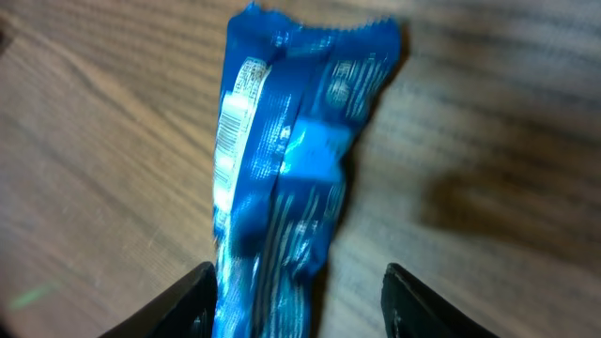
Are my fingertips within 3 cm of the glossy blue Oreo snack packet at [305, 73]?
no
